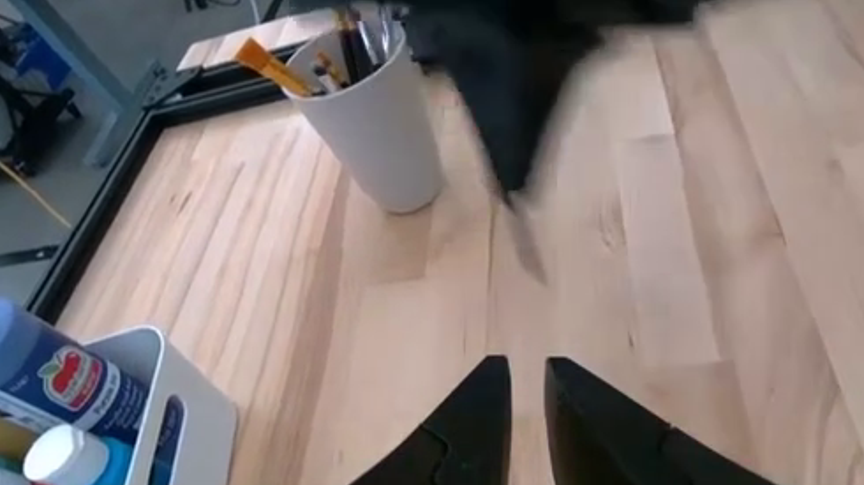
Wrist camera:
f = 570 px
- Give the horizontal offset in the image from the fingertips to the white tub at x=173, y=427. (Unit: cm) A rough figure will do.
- Left 18 cm
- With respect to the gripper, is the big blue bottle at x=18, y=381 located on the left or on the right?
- Left
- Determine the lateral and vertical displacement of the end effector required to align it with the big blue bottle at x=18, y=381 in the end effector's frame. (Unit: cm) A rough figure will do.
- Left 23 cm; down 8 cm
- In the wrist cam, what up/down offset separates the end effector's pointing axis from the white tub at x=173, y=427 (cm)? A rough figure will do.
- Down 12 cm
